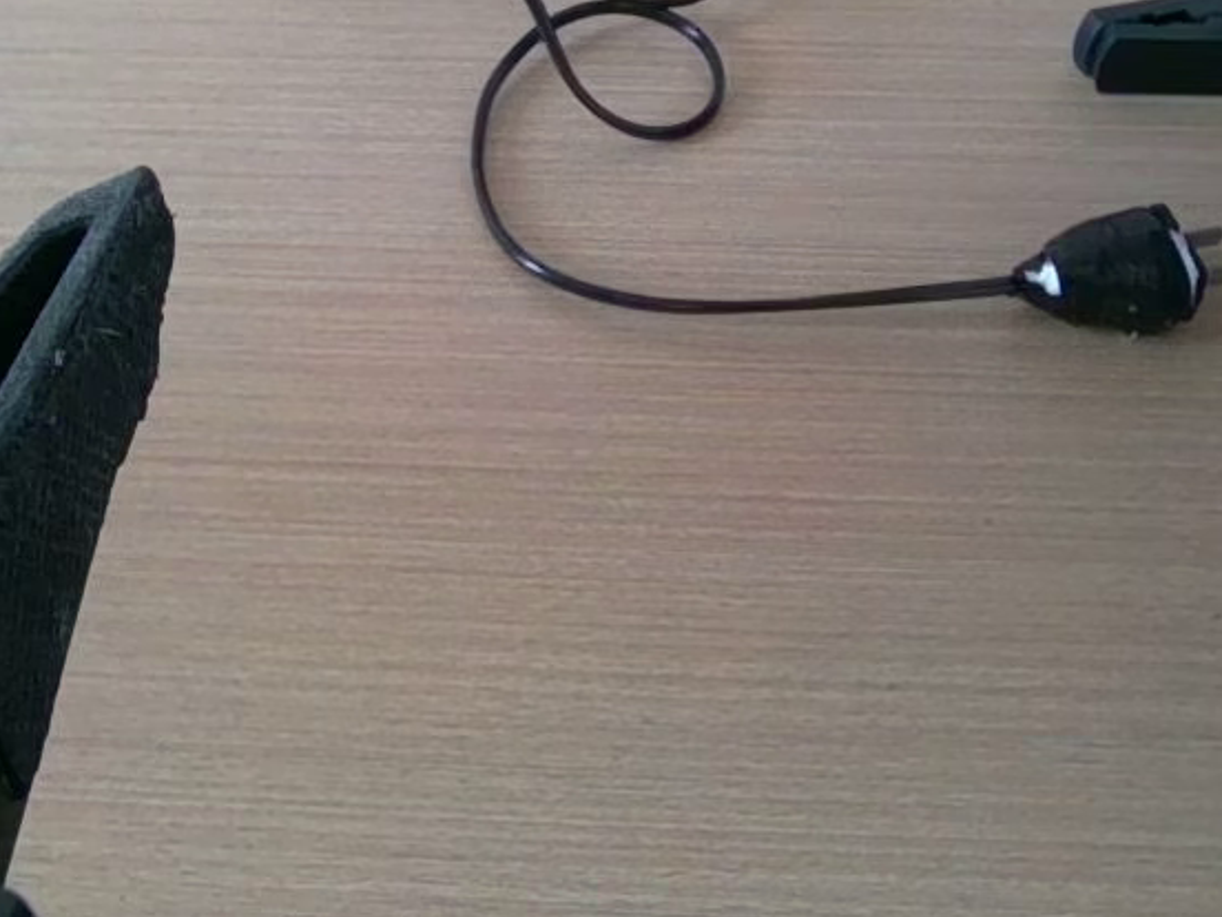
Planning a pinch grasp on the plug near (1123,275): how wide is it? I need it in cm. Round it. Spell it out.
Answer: Three centimetres.
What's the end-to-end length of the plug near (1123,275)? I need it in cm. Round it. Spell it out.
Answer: Five centimetres.
